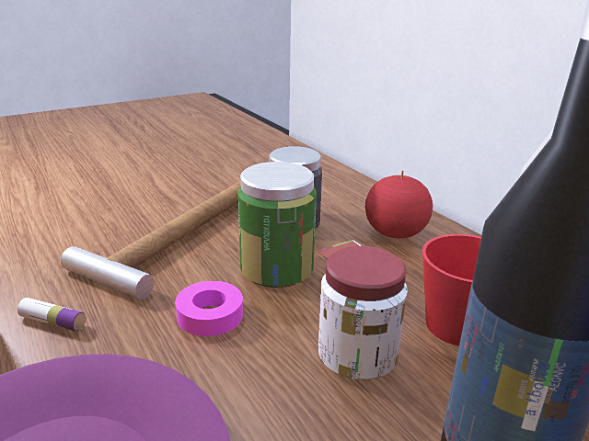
In the comparison between the hammer at (144,249) and the battery at (51,314), the closer to the camera is the battery.
The estimated depth of pixel (404,115) from the camera is 1.126 meters.
Along the camera's viewing axis, the jar at (362,311) is 0.405 meters out.
The depth of pixel (487,420) is 0.300 meters.
The additional distance from the camera to pixel (401,80), beyond pixel (141,254), is 0.527 meters.
The scene depth at pixel (307,14) is 1.341 meters.
Between pixel (233,439) and pixel (490,83), the one closer to the camera is pixel (233,439).
